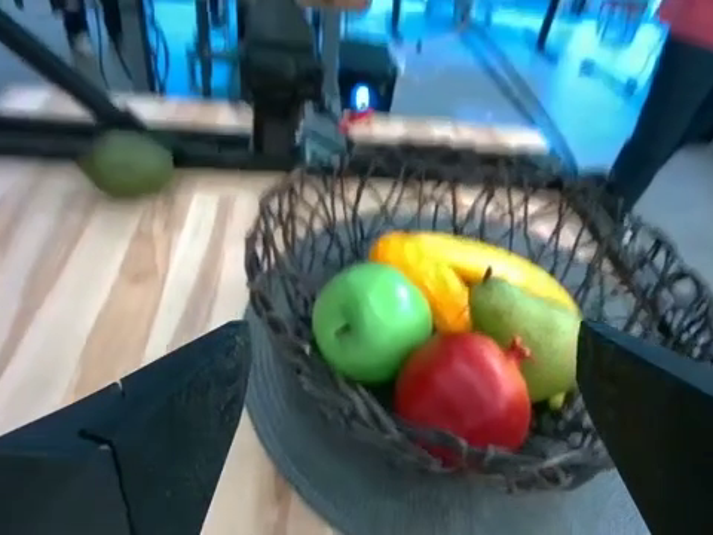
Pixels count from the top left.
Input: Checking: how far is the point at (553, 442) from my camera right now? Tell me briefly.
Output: Around 32.0 cm.
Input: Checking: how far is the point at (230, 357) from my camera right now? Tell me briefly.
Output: Around 9.5 cm.
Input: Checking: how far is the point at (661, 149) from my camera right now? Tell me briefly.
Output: Around 148.3 cm.
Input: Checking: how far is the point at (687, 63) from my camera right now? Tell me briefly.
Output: Around 132.1 cm.
